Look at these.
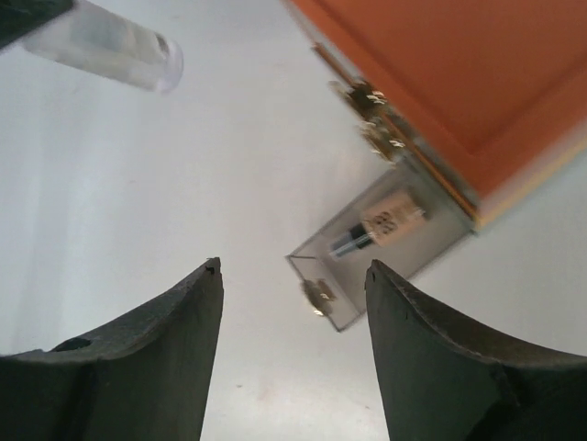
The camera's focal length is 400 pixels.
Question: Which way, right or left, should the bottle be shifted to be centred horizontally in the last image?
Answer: Left.

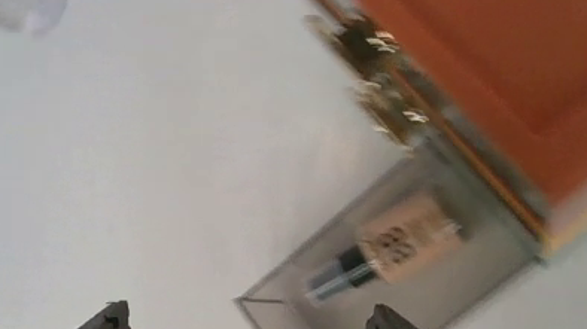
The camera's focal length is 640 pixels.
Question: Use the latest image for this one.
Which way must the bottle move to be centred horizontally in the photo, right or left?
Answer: Left.

